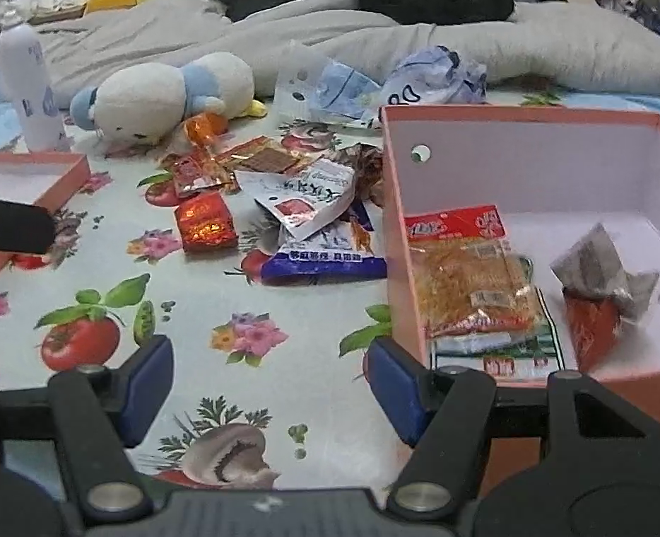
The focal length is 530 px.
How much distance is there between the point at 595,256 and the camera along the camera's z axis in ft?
1.123

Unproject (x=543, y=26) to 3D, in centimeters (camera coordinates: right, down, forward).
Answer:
(41.6, -44.1, 85.5)

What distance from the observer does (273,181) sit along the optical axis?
1.740 feet

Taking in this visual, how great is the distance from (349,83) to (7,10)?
1.723 meters

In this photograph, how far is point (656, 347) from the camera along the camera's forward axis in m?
0.360

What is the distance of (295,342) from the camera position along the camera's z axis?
1.293ft

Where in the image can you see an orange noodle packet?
(475, 279)

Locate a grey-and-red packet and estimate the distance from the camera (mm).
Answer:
(605, 279), 342 mm

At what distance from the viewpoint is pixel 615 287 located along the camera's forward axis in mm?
338

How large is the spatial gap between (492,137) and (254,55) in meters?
0.437

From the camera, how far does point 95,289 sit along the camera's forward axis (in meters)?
0.447

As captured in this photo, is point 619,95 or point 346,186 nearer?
point 346,186

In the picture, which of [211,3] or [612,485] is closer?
[612,485]

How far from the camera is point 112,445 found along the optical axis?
67 mm

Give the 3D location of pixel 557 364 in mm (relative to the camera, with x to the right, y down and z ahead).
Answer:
(164, 71, 348)

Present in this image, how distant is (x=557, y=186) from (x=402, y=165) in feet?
0.552

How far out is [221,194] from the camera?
0.577m

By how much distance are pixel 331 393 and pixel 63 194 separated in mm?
426

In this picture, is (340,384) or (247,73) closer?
(340,384)
